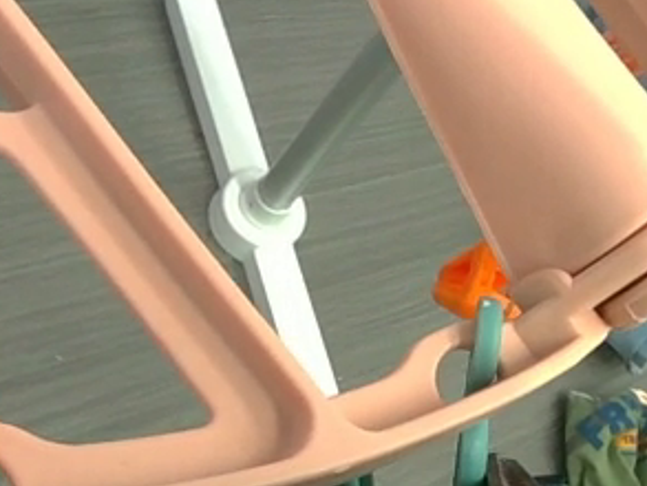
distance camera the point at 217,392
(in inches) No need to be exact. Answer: Around 4 inches
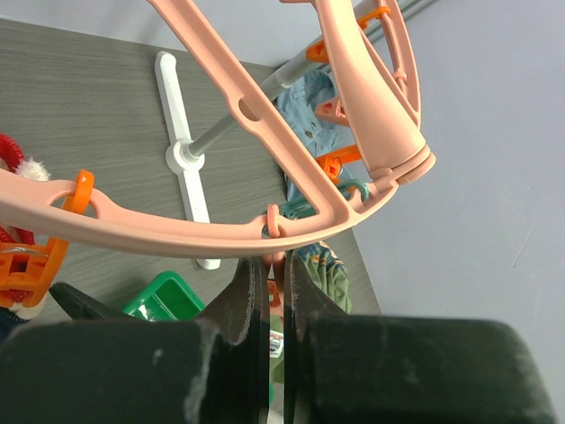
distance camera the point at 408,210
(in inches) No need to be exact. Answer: Around 33 inches
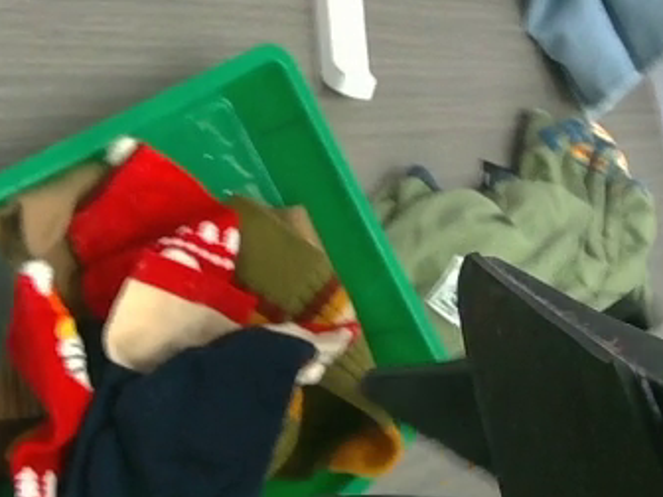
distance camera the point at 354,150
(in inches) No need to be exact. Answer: Around 22 inches
